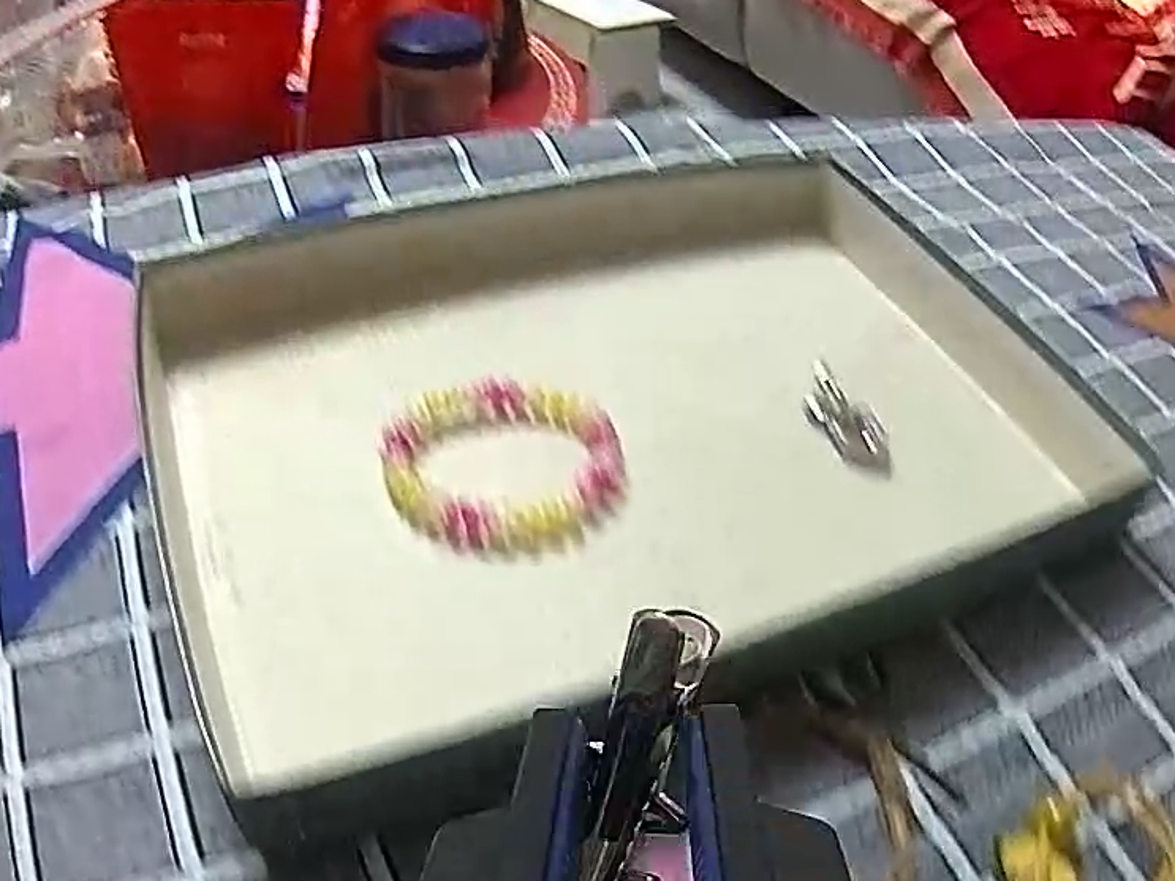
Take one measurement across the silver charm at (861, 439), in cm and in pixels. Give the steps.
Real size ≈ 3.6 cm
Edge pixels: (813, 389), (889, 468)
Size in the image = √((889 − 813)² + (468 − 389)²) = 110 px
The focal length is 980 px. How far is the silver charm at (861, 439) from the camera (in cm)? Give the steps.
Distance = focal length × real size ÷ size in the image = 980 × 3.6 ÷ 110 = 32.1 cm
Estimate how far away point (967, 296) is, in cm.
35.2
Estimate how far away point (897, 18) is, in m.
1.204
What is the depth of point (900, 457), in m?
0.319
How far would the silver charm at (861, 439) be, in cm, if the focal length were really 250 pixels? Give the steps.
Distance = focal length × real size ÷ size in the image = 250 × 3.6 ÷ 110 = 8.2 cm
